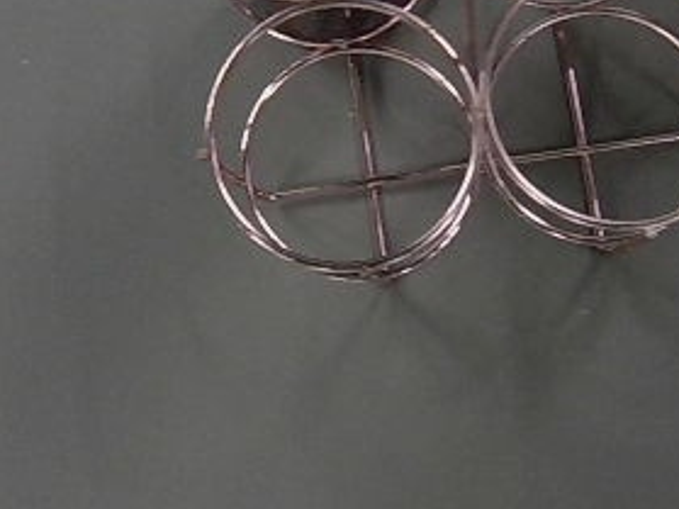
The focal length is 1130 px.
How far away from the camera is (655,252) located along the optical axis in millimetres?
447

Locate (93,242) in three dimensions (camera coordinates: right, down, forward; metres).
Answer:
(-0.101, -0.005, 0.472)

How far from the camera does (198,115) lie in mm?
472

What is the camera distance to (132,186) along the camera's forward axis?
47.2cm

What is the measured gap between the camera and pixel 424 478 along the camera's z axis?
0.45 metres

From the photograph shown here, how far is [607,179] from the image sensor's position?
0.45 meters

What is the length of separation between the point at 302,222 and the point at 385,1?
108 mm

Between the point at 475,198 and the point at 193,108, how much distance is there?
0.12m

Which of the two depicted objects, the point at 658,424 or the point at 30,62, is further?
the point at 30,62

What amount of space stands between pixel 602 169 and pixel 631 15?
6.5cm

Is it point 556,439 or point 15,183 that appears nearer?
point 556,439

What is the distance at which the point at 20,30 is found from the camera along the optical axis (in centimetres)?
48.3

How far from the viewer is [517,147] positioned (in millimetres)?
458

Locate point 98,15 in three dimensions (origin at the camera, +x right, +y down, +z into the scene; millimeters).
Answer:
(-101, -101, 480)

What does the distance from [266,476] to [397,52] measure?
17.8 centimetres

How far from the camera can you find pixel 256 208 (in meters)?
0.46

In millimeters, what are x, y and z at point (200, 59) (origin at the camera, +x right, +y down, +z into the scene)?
(-58, -82, 474)

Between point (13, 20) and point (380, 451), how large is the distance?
0.24 metres

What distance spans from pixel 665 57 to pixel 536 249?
0.312 ft

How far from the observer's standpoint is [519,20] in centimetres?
46.2
